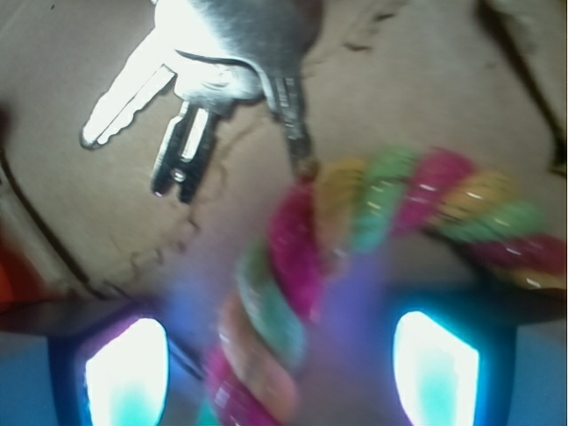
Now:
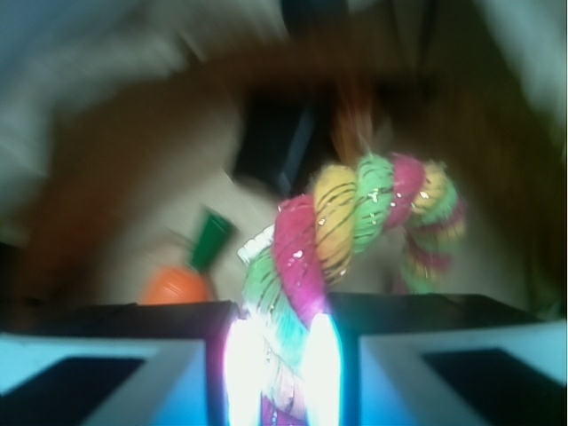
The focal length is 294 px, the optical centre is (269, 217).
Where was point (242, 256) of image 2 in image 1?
[91, 145]
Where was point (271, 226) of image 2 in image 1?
[139, 42]
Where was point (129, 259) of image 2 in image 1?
out of view
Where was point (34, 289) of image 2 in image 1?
out of view
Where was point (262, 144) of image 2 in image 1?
out of view
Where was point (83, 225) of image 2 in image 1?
out of view
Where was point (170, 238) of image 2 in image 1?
out of view
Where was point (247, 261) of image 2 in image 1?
[107, 154]
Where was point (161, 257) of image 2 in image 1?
out of view
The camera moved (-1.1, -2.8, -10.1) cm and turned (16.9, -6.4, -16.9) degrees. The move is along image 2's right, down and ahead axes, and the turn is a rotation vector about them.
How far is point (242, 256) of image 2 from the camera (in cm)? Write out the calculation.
Same point in image 1: (91, 145)
Lens distortion: too large to triangulate
Estimated depth: about 16.7 cm
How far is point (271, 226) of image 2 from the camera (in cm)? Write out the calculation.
Same point in image 1: (139, 42)
Lens distortion: too large to triangulate
Estimated depth: about 16.9 cm
